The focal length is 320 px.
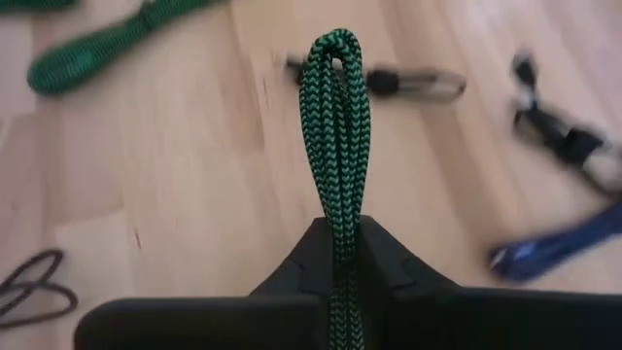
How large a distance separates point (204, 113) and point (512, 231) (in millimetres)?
223

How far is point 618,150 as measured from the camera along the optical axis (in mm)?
234

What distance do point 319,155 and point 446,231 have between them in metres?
0.145

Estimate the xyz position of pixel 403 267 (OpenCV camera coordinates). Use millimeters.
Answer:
(21, 20, 70)

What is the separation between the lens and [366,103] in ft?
0.326

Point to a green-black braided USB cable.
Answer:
(334, 146)

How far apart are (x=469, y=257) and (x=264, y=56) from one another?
7.74 inches

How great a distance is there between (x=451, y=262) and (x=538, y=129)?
0.117 meters

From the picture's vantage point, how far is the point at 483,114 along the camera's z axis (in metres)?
0.232

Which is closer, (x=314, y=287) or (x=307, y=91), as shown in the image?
(x=314, y=287)

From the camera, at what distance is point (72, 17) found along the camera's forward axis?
0.739 feet

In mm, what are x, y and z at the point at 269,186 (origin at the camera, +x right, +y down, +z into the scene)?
(-25, 5, 205)

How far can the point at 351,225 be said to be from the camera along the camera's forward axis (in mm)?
96

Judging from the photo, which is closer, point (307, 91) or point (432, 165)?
point (307, 91)

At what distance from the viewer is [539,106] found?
23.1cm

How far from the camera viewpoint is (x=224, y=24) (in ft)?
0.768

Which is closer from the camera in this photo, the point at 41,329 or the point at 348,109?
the point at 348,109

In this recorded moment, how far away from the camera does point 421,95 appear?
0.232 meters
